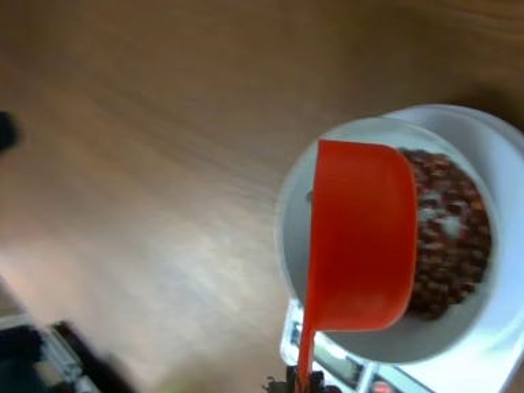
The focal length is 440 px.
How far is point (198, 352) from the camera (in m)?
0.456
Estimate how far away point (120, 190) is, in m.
0.501
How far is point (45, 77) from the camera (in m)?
0.574
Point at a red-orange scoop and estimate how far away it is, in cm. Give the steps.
Pixel: (363, 199)
Opposite edges: (310, 264), (412, 272)
Size in the image = sqrt((412 - 310)^2 + (272 - 264)^2) = 102 px
Physical size ≈ 2.5 cm
Distance = focal length * physical size / size in the image = 440 * 2.5 / 102 = 10.8 cm
